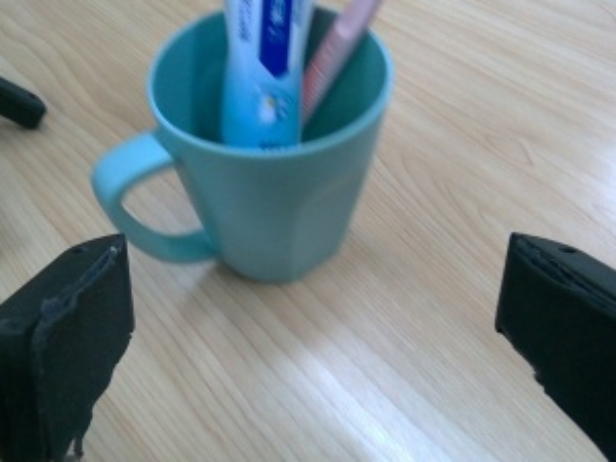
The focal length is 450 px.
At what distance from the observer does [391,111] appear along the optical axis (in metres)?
0.29

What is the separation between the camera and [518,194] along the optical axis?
258 millimetres

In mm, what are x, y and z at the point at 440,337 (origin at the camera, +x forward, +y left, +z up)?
(210, -60, -49)

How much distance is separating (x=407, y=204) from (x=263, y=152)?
5.19 inches

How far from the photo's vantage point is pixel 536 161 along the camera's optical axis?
0.27 meters

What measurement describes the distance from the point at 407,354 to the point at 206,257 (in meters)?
0.10

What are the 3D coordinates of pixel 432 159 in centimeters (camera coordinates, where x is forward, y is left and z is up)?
(27.1, -7.3, 4.3)

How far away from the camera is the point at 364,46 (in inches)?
6.89

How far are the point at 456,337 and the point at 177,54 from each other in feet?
0.57

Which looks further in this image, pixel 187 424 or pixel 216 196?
pixel 187 424

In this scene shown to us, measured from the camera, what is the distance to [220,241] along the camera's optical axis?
19.4 centimetres

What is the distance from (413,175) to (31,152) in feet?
0.77

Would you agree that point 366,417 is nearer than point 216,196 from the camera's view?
No

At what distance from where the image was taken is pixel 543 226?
0.806 ft

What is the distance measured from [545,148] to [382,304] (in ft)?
0.49

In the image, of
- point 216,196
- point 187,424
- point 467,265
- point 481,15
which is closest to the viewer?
point 216,196

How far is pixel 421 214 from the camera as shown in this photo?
249 mm

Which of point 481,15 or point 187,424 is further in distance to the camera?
point 481,15

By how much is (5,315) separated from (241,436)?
0.472ft

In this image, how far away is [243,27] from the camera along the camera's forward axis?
152mm

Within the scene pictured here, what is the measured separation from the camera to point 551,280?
0.264 ft

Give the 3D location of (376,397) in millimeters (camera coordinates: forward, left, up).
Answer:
(195, -29, -72)

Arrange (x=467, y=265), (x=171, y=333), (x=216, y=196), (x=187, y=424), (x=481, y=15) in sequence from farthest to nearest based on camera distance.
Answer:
(x=481, y=15), (x=467, y=265), (x=171, y=333), (x=187, y=424), (x=216, y=196)
